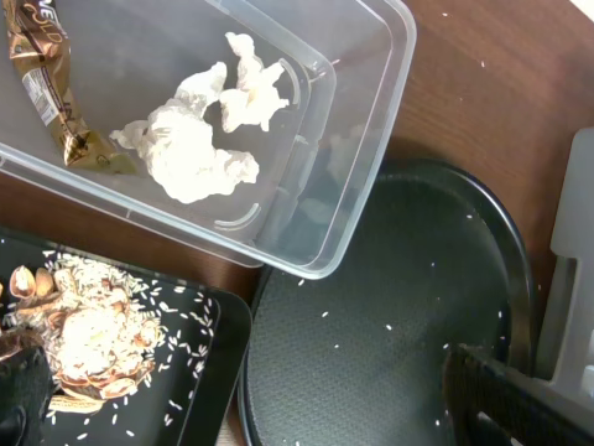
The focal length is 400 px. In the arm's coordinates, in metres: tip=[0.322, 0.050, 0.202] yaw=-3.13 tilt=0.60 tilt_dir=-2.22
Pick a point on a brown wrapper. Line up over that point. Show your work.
Brown wrapper: at (35, 32)
Spot straight below the gripper: (134, 270)
Gap right in the picture ≈ -0.063 m
Gap up in the picture ≈ 0.145 m
Picture right, in the arm's axes = (cos(yaw), sin(yaw)) = (cos(-3.13), sin(-3.13)) = (-1.000, -0.012)
Picture up, in the arm's axes = (-sin(yaw), cos(yaw)) = (0.012, -1.000)
Move = gap right × picture right + gap up × picture up = -0.063 × (-1.000, -0.012) + 0.145 × (0.012, -1.000) = (0.065, -0.144) m
New position = tip + move = (0.322, 0.050) + (0.065, -0.144) = (0.387, -0.094) m
Distance to move = √(0.065² + (-0.144)²) = 0.158 m
Lined up before the move (within 0.02 m)? 0.158 ≥ 0.02, so no
